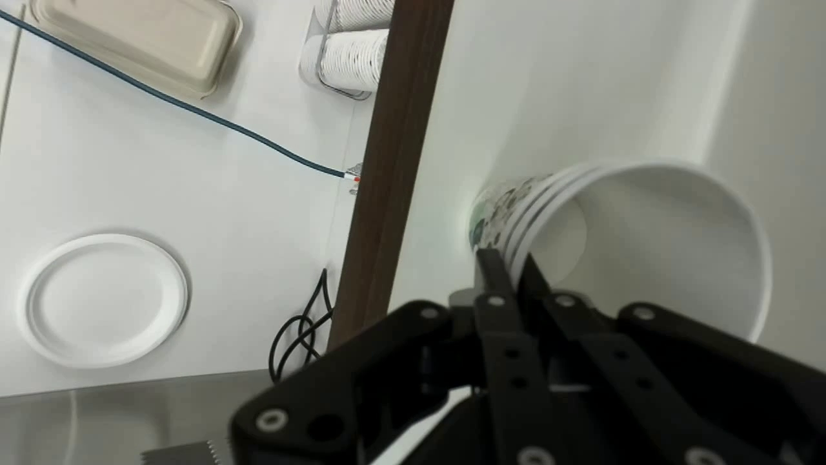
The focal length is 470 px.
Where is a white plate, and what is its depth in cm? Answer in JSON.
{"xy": [101, 307], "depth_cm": 76.5}
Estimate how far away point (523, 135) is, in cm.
28.7
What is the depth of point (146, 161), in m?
0.754
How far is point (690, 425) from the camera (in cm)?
7.5
